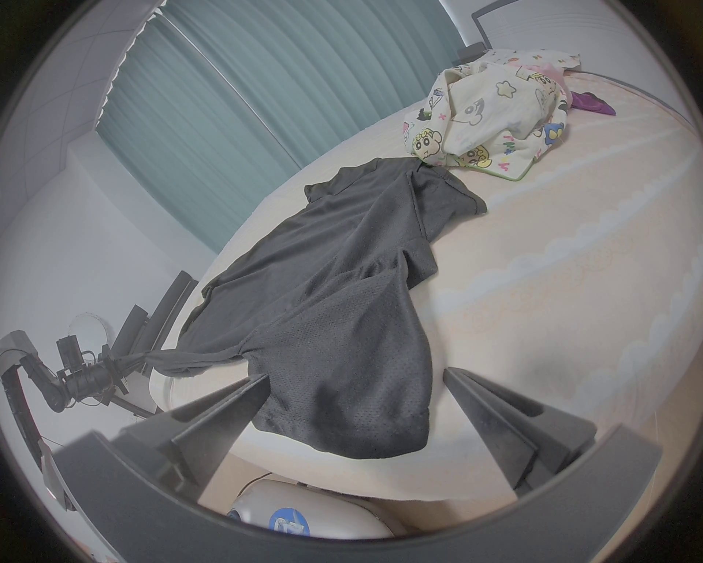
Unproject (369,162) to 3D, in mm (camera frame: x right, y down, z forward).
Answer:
(36, -224, 322)

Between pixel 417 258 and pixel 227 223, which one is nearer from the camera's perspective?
pixel 417 258

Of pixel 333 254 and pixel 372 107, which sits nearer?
pixel 333 254

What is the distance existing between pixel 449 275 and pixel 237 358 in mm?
227

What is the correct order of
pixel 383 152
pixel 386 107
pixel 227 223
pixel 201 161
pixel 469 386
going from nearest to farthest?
pixel 469 386, pixel 383 152, pixel 386 107, pixel 201 161, pixel 227 223

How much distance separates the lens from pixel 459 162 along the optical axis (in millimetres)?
177

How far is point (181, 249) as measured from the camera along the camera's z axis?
1.805 m

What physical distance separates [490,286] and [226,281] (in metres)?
0.481

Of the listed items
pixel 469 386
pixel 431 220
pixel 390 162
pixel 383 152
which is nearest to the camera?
pixel 469 386

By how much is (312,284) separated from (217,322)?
236mm

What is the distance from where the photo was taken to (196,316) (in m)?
0.393

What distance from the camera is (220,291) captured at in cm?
38.7

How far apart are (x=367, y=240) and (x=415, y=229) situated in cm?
4.2

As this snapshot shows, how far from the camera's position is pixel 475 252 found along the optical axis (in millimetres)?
116

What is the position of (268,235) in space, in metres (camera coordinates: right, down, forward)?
(-0.187, -0.106, 0.402)

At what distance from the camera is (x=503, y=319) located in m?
0.082

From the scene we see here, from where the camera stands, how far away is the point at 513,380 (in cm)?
6.4

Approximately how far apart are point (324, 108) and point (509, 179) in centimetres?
160.6

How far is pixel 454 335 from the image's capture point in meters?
0.093

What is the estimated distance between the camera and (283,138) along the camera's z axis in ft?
4.225

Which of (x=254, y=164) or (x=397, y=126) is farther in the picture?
(x=254, y=164)

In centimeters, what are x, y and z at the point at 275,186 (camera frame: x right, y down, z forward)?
(-71.4, -90.2, 161.5)

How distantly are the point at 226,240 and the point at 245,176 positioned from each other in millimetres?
958
